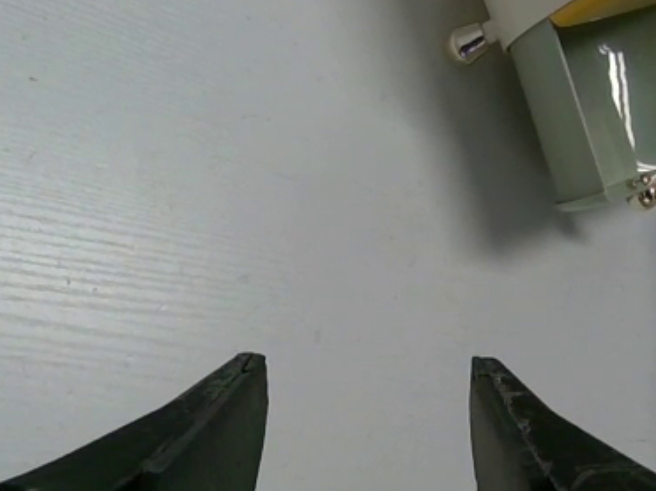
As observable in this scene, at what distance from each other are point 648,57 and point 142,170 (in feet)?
1.075

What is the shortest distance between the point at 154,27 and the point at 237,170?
0.248 ft

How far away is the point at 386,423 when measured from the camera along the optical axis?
0.369m

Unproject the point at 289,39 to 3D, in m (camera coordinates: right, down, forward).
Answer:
(-0.020, -0.110, 0.384)

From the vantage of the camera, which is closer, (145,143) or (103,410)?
(103,410)

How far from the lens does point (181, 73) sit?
0.343 m

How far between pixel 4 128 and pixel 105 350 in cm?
9.8

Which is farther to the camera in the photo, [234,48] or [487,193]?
[487,193]

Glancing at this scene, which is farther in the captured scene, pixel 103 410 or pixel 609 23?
pixel 609 23

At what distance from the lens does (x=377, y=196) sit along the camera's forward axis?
0.398 meters

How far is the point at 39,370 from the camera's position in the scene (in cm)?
28.0

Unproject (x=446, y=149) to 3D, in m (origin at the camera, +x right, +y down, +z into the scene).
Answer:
(0.075, -0.060, 0.438)

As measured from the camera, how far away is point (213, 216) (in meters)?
0.337

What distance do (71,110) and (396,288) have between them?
0.616 feet

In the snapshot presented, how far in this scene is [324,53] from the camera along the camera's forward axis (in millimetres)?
396

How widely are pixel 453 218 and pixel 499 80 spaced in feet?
0.387

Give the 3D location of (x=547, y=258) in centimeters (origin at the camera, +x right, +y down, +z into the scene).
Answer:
(15.3, 0.9, 47.4)

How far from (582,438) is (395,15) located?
0.382 meters

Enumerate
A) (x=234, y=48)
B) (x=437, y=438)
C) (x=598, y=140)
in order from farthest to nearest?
(x=598, y=140) → (x=437, y=438) → (x=234, y=48)

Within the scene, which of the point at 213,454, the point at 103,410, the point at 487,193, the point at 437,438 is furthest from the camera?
the point at 487,193

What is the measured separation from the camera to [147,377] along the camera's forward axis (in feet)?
0.996

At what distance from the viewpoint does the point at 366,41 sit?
41.7 cm

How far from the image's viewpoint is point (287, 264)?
0.355 metres
